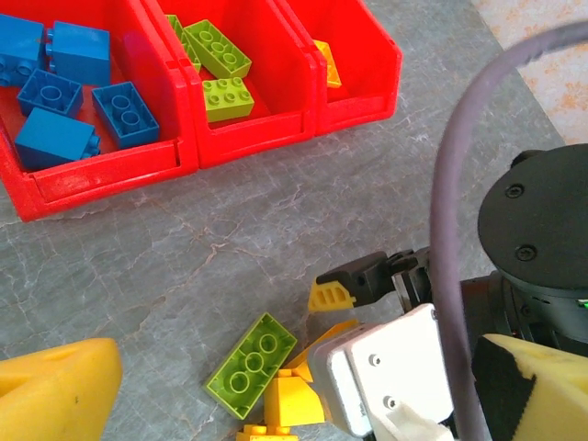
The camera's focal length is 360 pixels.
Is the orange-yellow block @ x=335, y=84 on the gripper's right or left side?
right
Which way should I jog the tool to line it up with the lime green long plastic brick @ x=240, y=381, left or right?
left
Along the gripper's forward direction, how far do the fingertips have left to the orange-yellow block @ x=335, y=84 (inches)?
14.0 inches
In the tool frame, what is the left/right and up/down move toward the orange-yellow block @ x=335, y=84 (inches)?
right: 1.8 inches, then up: 1.4 inches
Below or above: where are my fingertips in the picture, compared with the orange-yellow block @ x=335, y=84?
below
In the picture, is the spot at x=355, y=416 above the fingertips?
no
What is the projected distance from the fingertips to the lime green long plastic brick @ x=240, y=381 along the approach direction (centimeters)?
10.1 centimeters
